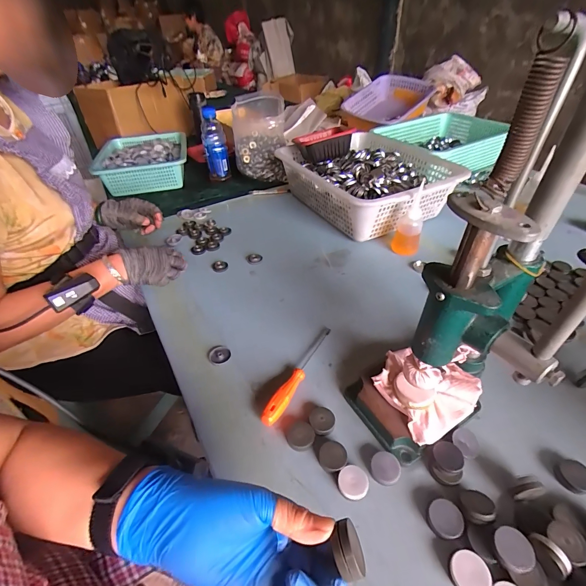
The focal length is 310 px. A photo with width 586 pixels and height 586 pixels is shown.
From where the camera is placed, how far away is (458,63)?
2.046 m

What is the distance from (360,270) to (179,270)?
376 millimetres

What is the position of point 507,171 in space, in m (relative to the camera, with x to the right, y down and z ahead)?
(0.154, -0.087, 0.226)

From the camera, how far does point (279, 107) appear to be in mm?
977

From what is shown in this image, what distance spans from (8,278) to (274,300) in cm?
46.8

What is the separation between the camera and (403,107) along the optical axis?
1288 mm

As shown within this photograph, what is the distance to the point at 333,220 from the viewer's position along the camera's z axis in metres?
0.774

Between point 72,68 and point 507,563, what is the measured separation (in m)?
0.870

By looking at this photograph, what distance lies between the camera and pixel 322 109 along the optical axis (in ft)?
4.226

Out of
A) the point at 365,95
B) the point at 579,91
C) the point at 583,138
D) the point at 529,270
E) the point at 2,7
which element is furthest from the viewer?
the point at 579,91

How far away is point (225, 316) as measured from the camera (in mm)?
568

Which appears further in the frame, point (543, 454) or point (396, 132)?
point (396, 132)

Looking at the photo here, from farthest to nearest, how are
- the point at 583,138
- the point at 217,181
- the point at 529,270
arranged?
the point at 217,181, the point at 529,270, the point at 583,138

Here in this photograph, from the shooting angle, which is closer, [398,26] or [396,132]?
[396,132]

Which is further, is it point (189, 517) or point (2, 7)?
point (2, 7)

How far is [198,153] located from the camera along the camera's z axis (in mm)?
1132

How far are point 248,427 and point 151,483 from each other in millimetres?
175

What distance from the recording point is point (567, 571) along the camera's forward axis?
28.0cm

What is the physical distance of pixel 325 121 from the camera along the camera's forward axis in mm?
1247

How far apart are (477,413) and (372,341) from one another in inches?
6.83

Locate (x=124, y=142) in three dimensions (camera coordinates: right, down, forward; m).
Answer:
(-0.663, -0.591, 1.235)

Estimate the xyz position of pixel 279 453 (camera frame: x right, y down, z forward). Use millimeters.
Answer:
(-16, 199, 389)

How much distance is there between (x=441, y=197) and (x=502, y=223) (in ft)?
1.931
